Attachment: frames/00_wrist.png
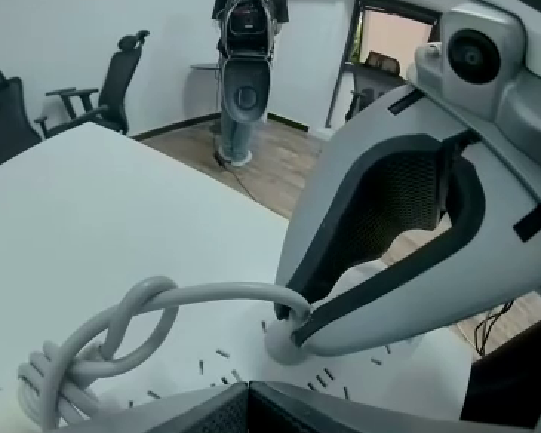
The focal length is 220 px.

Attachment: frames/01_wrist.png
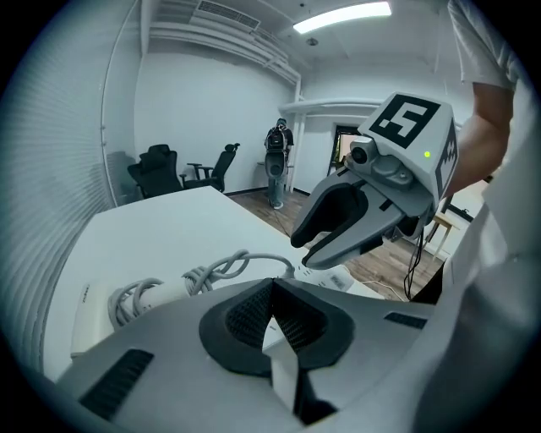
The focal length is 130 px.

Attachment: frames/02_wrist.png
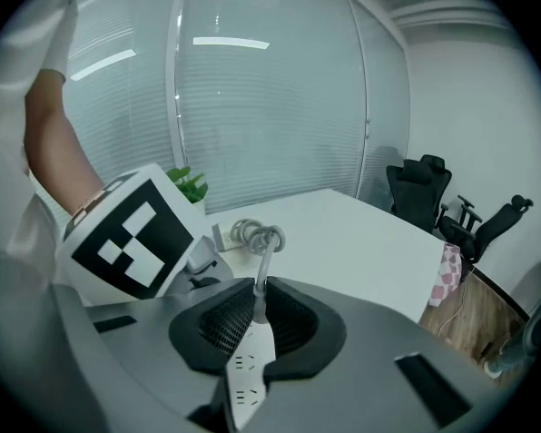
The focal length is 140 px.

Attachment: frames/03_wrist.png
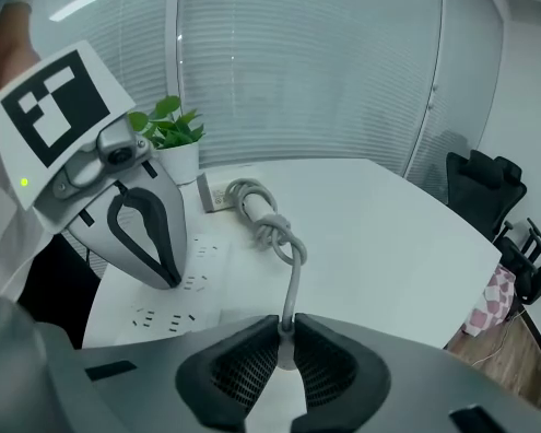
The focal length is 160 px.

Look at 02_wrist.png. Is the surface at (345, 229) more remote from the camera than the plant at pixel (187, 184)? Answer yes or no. Yes.
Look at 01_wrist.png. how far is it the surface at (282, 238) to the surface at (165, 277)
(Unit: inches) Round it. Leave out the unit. 11
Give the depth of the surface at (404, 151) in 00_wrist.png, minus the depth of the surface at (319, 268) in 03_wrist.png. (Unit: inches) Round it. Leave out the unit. -4
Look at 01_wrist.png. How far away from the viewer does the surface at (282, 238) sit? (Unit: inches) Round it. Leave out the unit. 13
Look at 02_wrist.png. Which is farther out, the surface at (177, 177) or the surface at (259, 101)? surface at (259, 101)
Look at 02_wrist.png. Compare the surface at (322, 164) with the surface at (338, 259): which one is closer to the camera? surface at (338, 259)
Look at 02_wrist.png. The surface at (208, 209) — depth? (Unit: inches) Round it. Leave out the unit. 22
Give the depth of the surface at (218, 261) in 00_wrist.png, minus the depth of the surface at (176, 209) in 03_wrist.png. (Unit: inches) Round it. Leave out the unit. 2
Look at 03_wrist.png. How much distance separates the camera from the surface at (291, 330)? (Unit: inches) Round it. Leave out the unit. 4
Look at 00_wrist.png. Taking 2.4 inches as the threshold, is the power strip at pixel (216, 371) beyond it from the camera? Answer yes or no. Yes.
